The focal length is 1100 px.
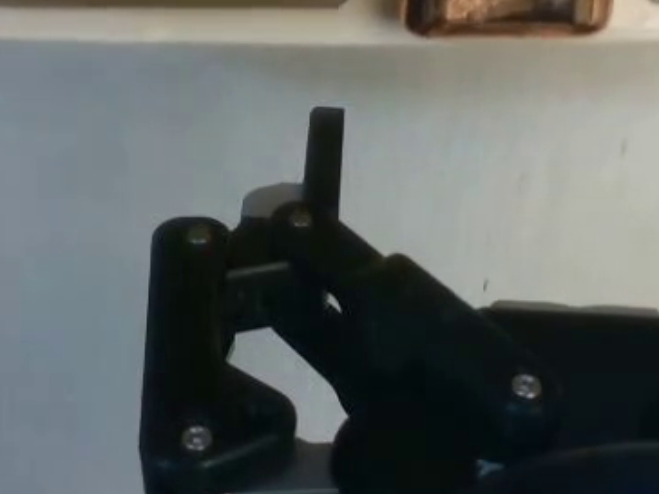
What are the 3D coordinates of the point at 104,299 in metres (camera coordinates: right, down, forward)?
(-0.086, 0.020, 0.422)

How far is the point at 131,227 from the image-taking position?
413mm

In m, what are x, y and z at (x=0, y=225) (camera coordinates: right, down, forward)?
(-0.121, -0.008, 0.413)

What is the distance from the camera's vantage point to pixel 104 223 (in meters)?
0.412

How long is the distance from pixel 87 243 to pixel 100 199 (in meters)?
0.018

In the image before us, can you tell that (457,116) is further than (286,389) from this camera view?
No

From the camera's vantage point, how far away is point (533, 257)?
41.4 cm

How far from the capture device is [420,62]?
0.391 m

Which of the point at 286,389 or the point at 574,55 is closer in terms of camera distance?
the point at 574,55

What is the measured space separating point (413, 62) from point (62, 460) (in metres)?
0.212

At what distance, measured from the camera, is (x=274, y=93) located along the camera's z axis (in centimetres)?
39.5

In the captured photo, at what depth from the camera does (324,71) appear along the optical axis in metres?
0.392

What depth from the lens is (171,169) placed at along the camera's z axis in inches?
15.94

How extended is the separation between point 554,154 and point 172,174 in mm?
139

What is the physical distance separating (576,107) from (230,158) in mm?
126

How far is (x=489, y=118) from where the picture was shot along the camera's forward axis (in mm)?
397

